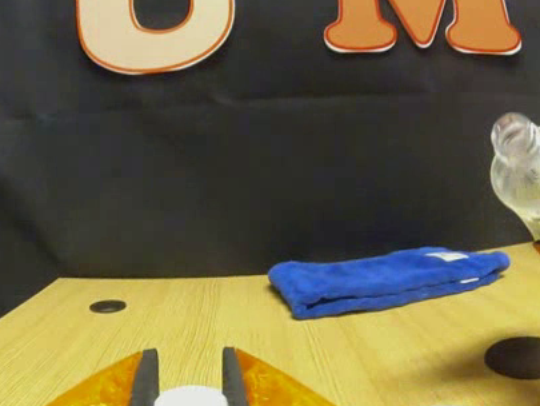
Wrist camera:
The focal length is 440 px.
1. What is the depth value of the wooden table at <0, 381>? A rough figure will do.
Roughly 35 centimetres
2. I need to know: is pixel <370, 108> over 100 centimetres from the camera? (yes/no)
No
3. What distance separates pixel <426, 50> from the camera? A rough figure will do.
Roughly 67 centimetres
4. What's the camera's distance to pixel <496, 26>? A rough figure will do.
Roughly 65 centimetres
